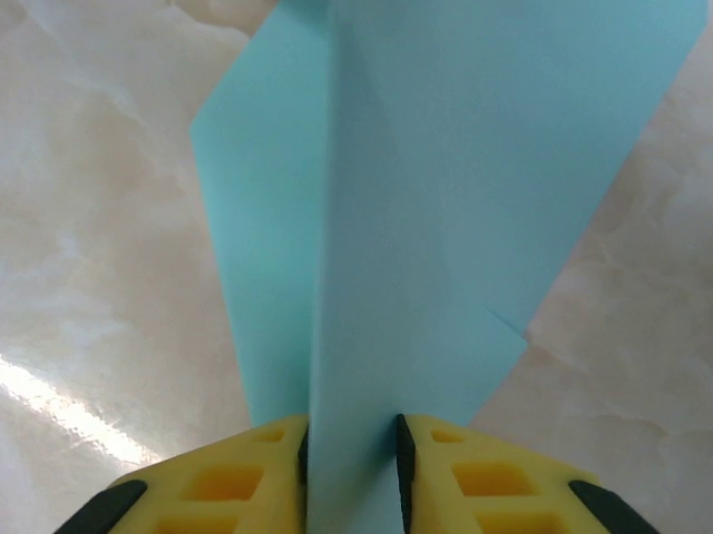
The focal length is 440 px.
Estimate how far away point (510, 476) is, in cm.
7.1
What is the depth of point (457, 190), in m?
0.11
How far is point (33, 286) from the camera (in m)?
0.10
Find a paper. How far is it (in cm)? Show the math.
Location: (445, 168)
Opposite edges: (208, 100), (548, 289)
Size in pixels = √((548 - 208)² + (289 - 100)²) = 389 px
Actual size ≈ 9.8 cm
Depth = focal length × actual size / size in pixels = 440 × 9.8 / 389 = 11.1 cm
